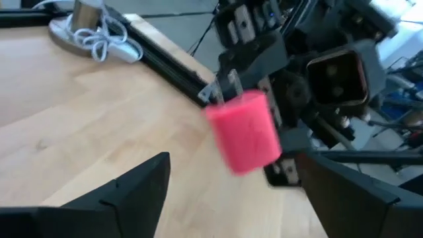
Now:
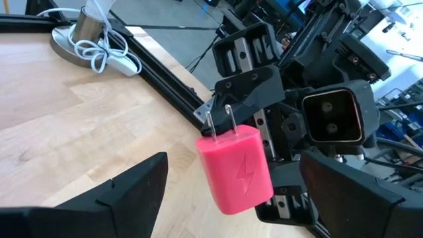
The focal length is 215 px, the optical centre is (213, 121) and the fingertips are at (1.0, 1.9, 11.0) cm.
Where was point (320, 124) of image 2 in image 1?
[325, 88]
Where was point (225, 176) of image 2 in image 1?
[233, 137]
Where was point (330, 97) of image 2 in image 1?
[334, 60]
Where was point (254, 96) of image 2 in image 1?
[258, 64]
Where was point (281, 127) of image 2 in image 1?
[286, 95]
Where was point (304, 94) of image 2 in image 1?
[308, 58]
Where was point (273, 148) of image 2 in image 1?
[280, 115]
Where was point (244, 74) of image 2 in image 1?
[245, 44]
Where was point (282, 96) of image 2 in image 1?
[286, 62]
